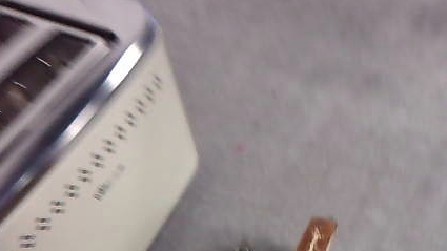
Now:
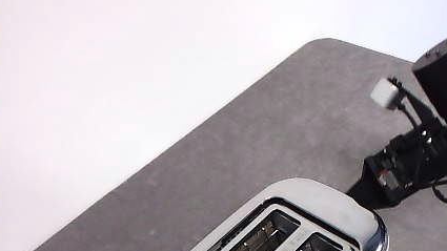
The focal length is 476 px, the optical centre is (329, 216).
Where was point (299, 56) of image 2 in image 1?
out of view
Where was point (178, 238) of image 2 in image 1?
out of view
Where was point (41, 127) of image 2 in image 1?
out of view
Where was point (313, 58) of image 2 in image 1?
out of view
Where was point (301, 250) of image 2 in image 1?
[39, 56]
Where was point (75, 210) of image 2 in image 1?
out of view
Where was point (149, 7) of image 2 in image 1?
out of view
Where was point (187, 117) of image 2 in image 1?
out of view
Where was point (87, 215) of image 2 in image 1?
out of view
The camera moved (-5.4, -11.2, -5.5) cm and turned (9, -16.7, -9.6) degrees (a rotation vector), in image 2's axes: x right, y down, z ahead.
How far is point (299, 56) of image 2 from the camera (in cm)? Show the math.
Same point in image 1: out of view, so can't triangulate
Estimated depth ≈ 101.1 cm
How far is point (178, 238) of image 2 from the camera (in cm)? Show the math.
Same point in image 1: out of view, so can't triangulate
Estimated depth ≈ 70.8 cm
